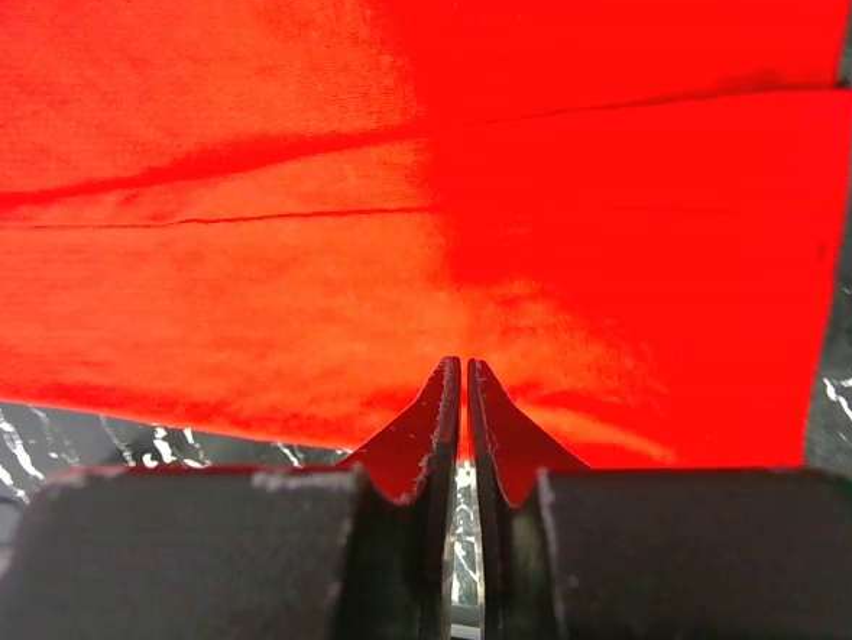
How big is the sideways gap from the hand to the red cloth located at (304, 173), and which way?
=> Left 5.3 centimetres
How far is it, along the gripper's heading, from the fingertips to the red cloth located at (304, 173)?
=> 7.4 centimetres
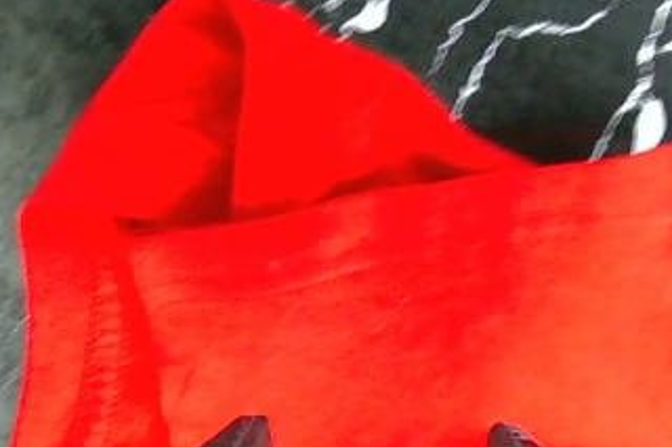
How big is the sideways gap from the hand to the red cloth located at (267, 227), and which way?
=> Left 2.9 centimetres
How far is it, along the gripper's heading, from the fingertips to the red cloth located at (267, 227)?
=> 7.2 centimetres
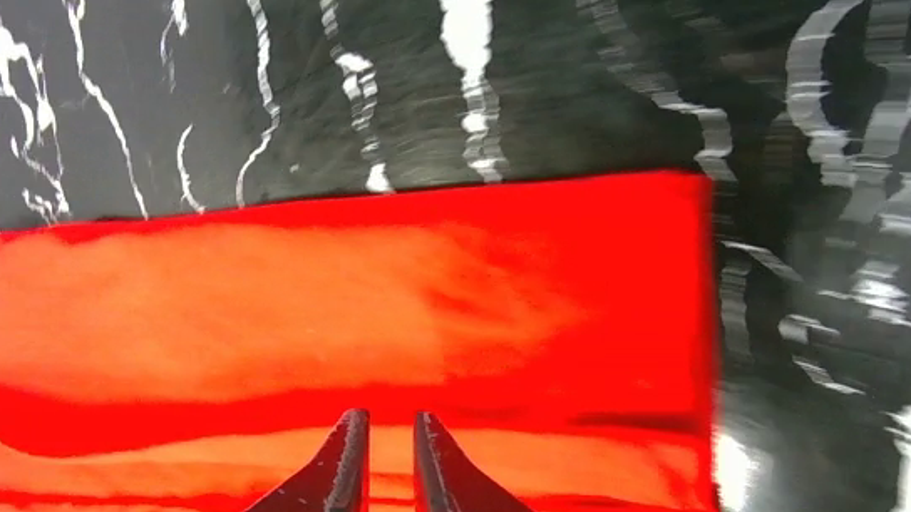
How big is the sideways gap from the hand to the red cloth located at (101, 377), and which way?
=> Left 12.2 centimetres
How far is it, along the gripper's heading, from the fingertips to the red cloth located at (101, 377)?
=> 8.5 centimetres
